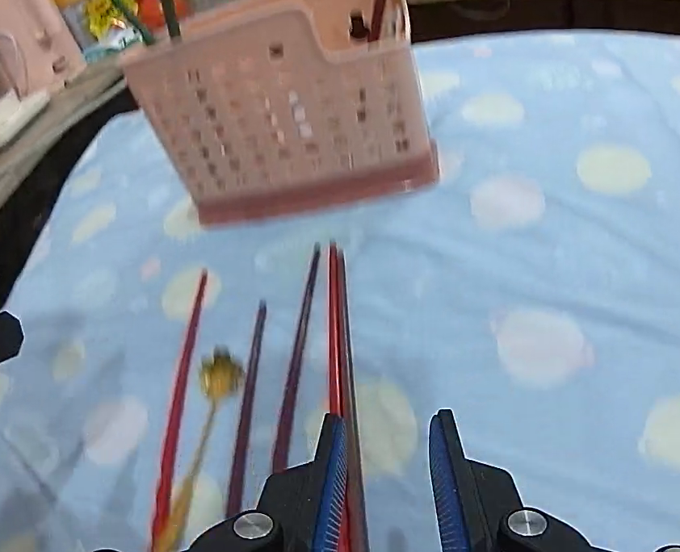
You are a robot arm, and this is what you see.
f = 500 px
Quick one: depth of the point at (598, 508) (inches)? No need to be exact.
~7 in
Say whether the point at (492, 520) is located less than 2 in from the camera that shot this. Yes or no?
no
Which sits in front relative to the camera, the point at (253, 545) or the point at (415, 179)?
the point at (253, 545)
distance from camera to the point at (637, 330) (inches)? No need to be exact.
~8 in
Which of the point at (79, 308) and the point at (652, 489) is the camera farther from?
the point at (79, 308)
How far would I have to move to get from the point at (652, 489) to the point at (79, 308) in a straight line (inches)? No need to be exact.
~16 in
